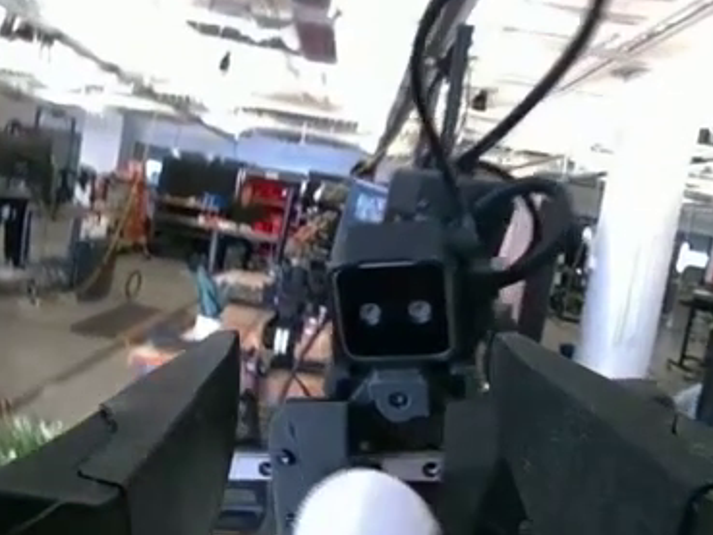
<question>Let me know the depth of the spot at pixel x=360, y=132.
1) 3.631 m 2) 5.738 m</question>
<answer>2</answer>
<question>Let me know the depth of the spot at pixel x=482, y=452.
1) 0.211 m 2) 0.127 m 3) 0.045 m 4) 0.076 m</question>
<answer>1</answer>
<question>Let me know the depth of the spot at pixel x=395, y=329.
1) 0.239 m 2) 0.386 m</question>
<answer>1</answer>
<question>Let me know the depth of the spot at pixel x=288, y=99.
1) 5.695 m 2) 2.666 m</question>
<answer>1</answer>
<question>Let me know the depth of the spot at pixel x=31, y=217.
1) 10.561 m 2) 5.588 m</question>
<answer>2</answer>
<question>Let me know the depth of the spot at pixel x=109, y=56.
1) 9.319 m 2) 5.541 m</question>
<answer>2</answer>
